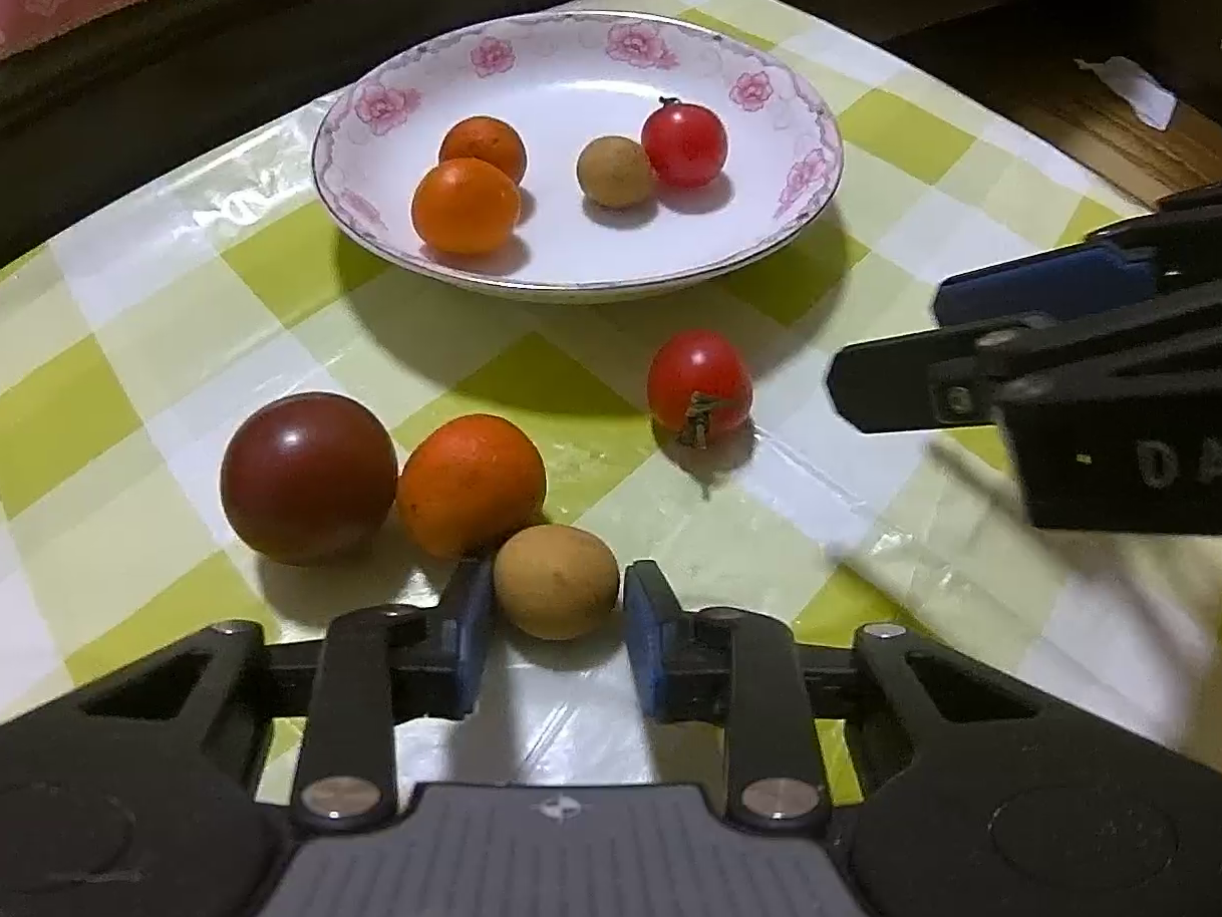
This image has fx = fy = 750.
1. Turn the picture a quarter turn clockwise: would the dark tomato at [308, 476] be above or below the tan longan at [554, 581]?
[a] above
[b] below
[a] above
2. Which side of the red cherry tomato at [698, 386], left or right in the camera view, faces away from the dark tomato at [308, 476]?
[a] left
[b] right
[b] right
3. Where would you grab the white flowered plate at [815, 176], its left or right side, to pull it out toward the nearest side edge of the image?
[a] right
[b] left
[a] right
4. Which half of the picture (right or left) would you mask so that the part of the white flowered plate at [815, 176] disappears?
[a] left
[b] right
[b] right
